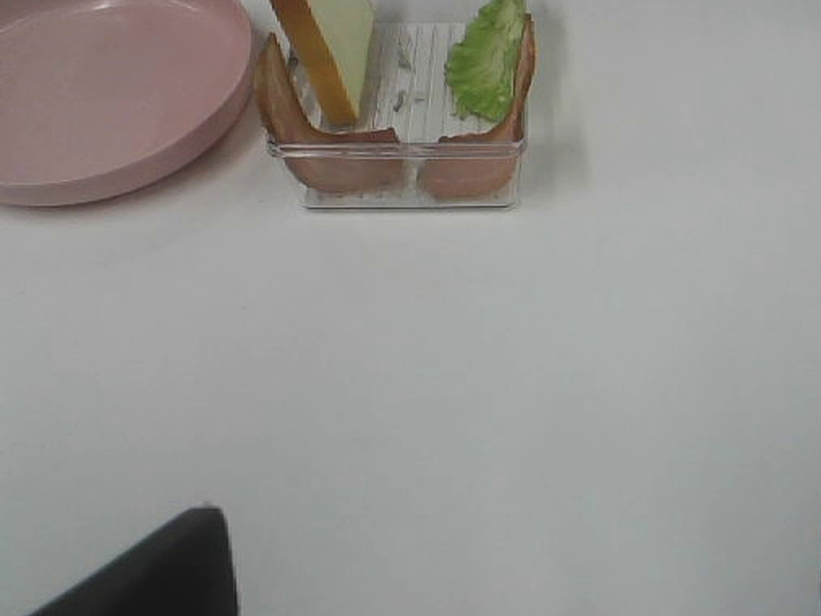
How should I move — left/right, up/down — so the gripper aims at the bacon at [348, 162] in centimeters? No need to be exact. left by 8, up by 1
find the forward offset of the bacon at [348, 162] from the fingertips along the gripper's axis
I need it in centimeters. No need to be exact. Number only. 32
